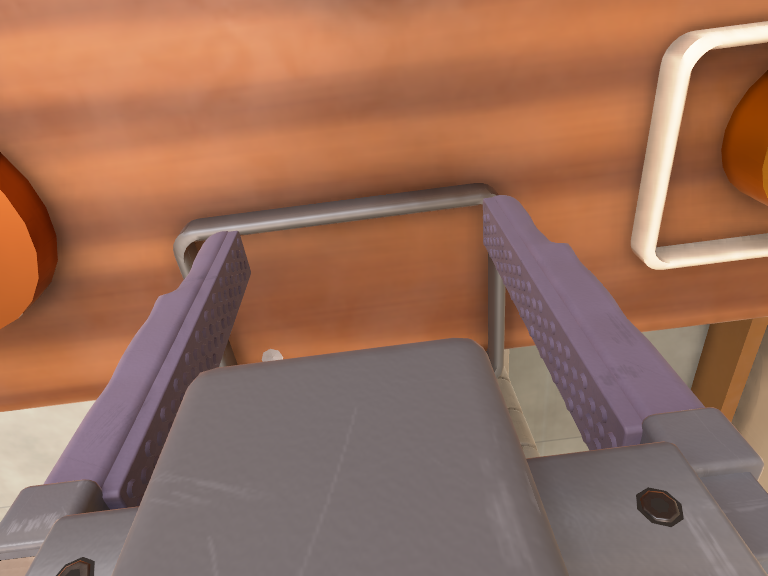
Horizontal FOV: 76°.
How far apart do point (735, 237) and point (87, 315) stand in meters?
0.350

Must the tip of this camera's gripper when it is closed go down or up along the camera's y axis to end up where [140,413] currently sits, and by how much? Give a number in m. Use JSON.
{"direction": "down", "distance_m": 0.042}

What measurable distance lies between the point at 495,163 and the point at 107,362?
0.240 meters

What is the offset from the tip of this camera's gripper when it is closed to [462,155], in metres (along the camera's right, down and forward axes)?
(0.044, -0.045, 0.064)

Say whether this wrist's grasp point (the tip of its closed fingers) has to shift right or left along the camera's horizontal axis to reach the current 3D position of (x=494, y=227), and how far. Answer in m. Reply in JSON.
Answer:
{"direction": "right", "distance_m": 0.040}

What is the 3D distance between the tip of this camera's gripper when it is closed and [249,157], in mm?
91

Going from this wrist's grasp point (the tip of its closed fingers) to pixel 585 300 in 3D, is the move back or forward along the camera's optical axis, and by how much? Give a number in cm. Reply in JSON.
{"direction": "back", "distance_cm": 6.1}

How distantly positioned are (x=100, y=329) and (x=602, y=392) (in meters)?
0.269

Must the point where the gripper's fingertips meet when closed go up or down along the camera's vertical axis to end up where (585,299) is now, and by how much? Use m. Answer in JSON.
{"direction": "down", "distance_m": 0.020}

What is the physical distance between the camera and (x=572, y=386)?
0.324 feet

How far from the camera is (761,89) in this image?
0.710 feet

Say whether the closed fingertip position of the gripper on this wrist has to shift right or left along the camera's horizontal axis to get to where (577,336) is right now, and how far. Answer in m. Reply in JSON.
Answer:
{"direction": "right", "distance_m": 0.045}

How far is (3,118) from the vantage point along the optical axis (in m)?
0.212

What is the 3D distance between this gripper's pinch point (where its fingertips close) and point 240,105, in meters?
0.095

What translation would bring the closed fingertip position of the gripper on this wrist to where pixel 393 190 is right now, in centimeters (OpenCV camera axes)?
(1.1, -3.0, 7.1)

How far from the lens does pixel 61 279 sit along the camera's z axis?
0.254m

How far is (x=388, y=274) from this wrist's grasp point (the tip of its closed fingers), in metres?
0.096

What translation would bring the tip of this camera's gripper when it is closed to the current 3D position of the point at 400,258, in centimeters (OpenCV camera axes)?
(1.6, 0.2, 9.1)

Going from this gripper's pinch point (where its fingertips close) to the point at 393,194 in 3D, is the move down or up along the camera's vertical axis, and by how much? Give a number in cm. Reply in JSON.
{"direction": "up", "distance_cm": 2.8}

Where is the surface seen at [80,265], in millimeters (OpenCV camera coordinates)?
(-154, -11, 250)
